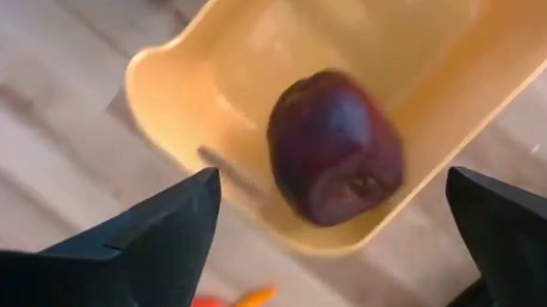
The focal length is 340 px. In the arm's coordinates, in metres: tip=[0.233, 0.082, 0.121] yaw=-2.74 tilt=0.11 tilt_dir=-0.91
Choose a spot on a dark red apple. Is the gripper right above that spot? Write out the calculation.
Dark red apple: pixel (335, 145)
Going straight down, the gripper lands at: (336, 151)
Offset right in the picture ≈ -0.001 m
Offset up in the picture ≈ 0.001 m
Picture right, in the arm's axes = (cos(yaw), sin(yaw)) = (cos(-2.74), sin(-2.74)) = (-0.920, -0.391)
Picture up, in the arm's axes = (-sin(yaw), cos(yaw)) = (0.391, -0.920)
Move = offset right × picture right + offset up × picture up = -0.001 × (-0.920, -0.391) + 0.001 × (0.391, -0.920) = (0.001, -0.001) m
New position = tip + move = (0.233, 0.082) + (0.001, -0.001) = (0.234, 0.081) m
Distance to move = √(0.001² + (-0.001)²) = 0.001 m
Lined up (within 0.02 m)? 0.001 < 0.02, so yes
